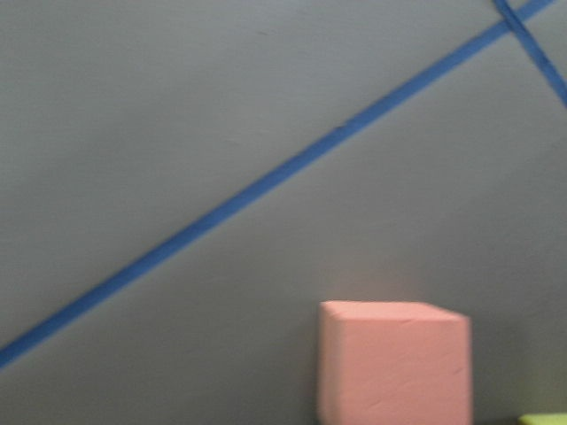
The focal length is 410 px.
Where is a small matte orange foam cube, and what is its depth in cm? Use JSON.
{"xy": [394, 359], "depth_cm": 19.0}
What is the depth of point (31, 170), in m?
0.244
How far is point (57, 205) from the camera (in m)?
0.243
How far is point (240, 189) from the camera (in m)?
0.249
